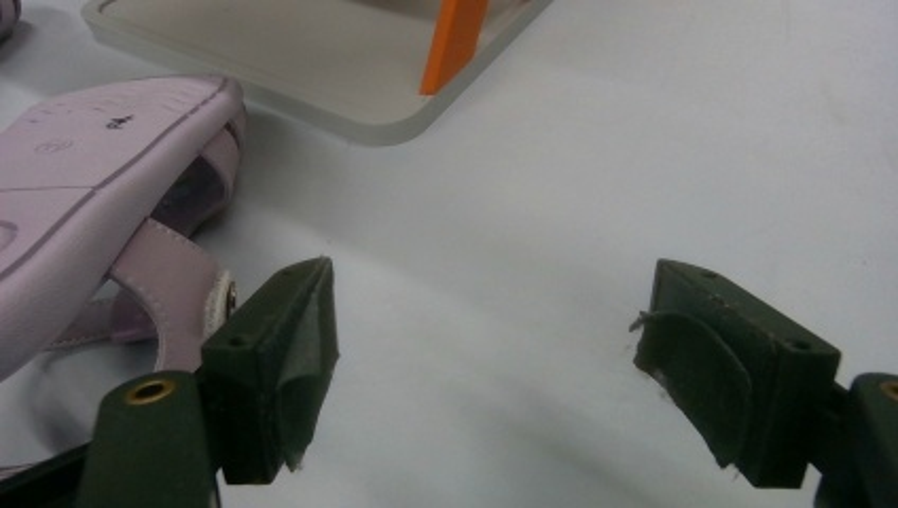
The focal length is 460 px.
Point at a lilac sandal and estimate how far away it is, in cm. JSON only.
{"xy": [119, 153], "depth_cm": 12.5}
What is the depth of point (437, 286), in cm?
16.3
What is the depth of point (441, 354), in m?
0.147
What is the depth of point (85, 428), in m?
0.136
